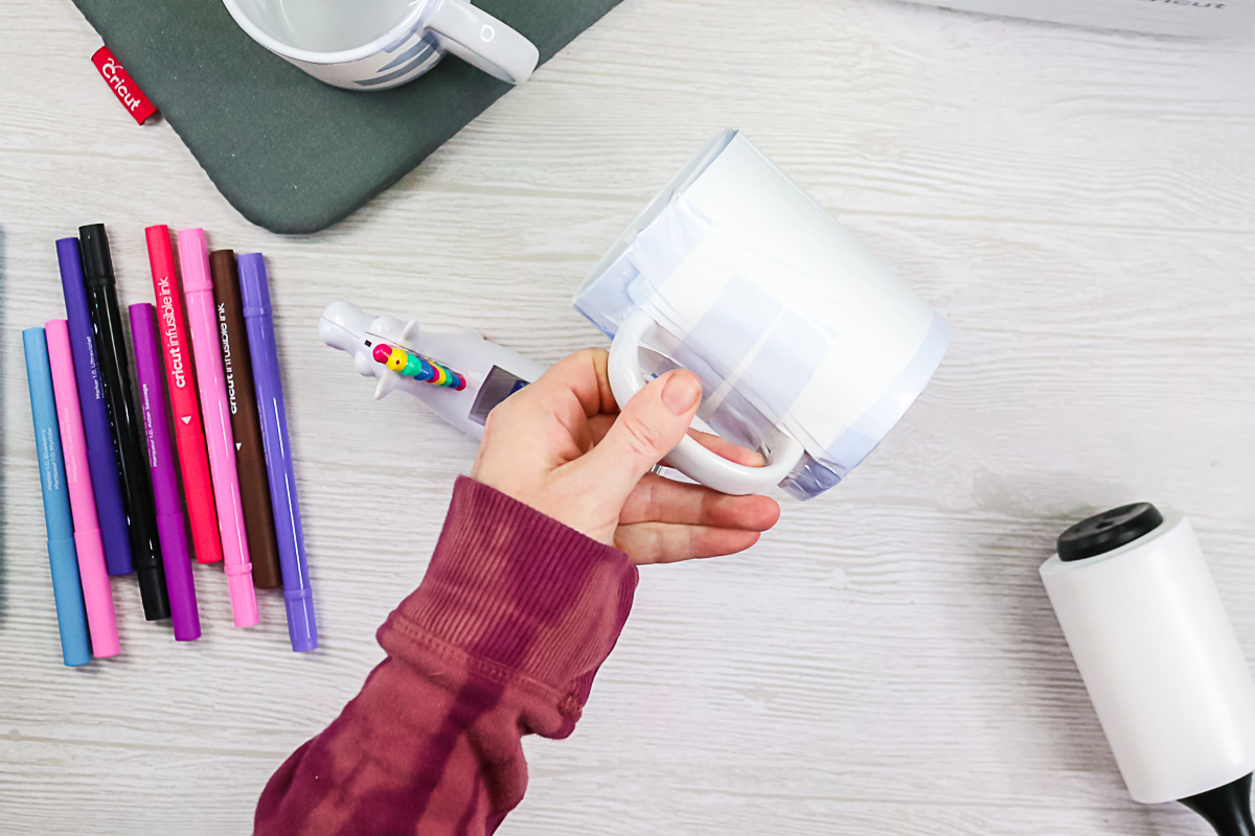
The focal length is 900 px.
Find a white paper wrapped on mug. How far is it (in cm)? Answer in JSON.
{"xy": [766, 319], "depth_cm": 23.8}
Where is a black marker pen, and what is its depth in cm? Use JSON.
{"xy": [124, 419], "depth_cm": 32.2}
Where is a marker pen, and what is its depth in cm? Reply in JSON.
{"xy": [215, 421], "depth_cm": 31.7}
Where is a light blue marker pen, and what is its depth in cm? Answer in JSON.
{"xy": [56, 502], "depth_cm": 32.0}
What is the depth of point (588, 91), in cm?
31.6
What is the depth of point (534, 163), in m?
0.318
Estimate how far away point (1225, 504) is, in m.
0.321
